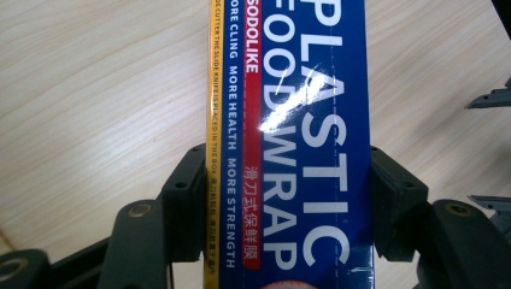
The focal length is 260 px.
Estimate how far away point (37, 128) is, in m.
0.213
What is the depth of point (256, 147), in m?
0.088
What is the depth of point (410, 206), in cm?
7.3
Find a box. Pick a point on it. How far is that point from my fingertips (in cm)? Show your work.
Where the fingertips would meet: pixel (279, 159), depth ≈ 11.2 cm
Box: pixel (289, 239), depth ≈ 8.5 cm
Ahead = object depth - fingertip depth = 8.5 - 11.2 = -2.7 cm
Right of the fingertips ≈ 0.1 cm
Down from the fingertips ≈ 2.4 cm
Straight-line distance = sqrt(ahead^2 + right^2 + down^2) = sqrt((-2.7)^2 + 0.1^2 + 2.4^2) = 3.6 cm
